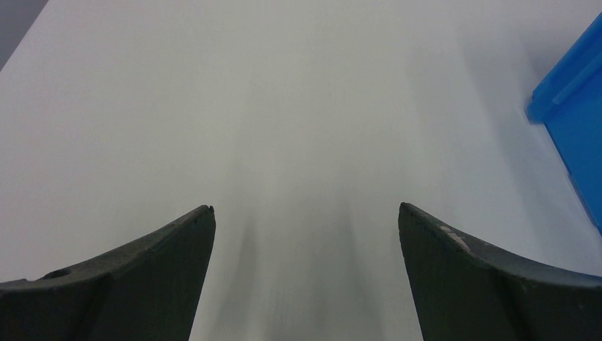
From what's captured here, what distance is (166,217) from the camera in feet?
0.68

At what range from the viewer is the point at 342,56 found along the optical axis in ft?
0.90

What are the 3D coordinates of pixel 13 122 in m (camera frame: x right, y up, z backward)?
(-0.219, 0.037, -0.246)

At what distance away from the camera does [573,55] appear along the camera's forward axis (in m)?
0.19

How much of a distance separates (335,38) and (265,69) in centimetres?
7.2

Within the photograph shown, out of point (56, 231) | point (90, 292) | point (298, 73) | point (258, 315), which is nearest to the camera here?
point (90, 292)

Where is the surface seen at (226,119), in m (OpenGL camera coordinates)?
(-0.057, 0.039, -0.245)

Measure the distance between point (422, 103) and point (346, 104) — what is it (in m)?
0.06

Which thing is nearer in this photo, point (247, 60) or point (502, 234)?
point (502, 234)

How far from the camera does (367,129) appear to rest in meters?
0.24

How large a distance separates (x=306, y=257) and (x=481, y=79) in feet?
0.68

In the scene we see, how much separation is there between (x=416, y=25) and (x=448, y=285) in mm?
268

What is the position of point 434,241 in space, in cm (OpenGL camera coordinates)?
(4.5, -2.4, -10.6)

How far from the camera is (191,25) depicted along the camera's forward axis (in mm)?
297

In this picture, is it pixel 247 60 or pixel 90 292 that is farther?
pixel 247 60

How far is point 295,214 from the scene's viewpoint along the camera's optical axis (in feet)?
0.68

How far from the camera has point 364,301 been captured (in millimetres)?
181

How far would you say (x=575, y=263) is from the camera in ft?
0.61

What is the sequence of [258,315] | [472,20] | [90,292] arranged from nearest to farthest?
[90,292], [258,315], [472,20]

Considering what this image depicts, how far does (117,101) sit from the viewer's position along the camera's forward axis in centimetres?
25.4

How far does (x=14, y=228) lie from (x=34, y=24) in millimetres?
209

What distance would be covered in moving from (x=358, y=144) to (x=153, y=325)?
17.7 centimetres

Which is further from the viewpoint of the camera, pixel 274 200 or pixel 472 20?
pixel 472 20
